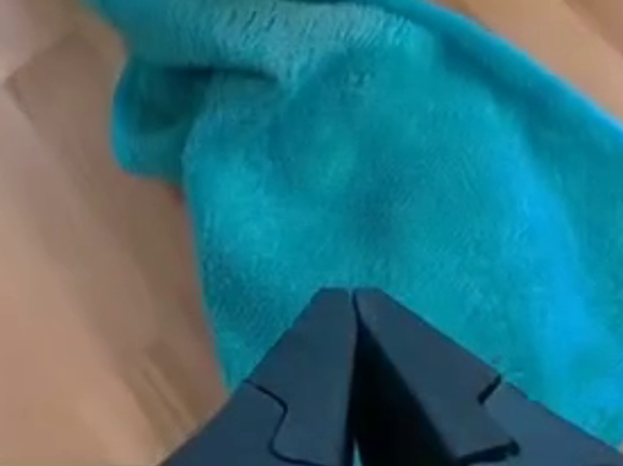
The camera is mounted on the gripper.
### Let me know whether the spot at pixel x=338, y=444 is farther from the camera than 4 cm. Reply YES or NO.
YES.

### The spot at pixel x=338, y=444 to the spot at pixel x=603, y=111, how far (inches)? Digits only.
8.2

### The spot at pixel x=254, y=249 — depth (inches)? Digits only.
8.5

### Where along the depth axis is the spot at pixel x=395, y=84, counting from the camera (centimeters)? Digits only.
22.9

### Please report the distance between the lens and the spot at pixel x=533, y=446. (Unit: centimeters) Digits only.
6.4

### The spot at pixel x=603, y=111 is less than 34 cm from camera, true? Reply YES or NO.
YES.

